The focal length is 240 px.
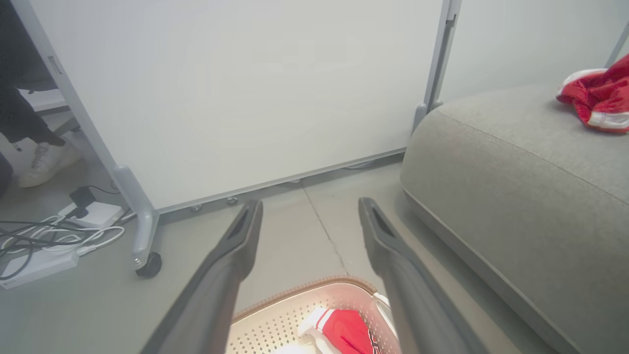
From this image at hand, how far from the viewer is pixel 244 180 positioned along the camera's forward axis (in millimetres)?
748

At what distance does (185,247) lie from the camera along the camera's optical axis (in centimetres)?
66.8

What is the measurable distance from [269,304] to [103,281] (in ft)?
1.686

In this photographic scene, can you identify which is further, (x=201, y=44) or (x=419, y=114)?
(x=419, y=114)

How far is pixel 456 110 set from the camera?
50.1cm

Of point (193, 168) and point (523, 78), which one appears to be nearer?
point (193, 168)

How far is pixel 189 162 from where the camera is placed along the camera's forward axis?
653 millimetres

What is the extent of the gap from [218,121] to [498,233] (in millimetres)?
644

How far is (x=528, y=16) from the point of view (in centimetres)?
78.8

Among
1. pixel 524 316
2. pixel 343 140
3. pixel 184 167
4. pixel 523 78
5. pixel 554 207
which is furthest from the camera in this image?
pixel 523 78

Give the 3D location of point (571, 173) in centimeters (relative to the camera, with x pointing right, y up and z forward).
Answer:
(35.3, -0.4, 31.1)

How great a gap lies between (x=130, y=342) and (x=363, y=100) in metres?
0.822

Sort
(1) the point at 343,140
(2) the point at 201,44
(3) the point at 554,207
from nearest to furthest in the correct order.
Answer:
(3) the point at 554,207 → (2) the point at 201,44 → (1) the point at 343,140

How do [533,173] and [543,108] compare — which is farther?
[543,108]

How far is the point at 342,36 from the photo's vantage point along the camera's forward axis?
616 mm

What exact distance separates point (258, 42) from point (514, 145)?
54.8 centimetres

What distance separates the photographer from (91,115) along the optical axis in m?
0.509

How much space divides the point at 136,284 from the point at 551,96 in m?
1.022

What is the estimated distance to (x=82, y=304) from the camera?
1.767 feet

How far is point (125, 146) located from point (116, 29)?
0.257 metres

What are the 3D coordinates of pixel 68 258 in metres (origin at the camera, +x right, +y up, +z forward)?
(-0.665, -0.240, 0.628)

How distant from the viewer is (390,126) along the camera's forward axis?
847mm

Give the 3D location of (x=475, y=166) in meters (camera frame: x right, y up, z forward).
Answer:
(0.293, 0.007, 0.429)
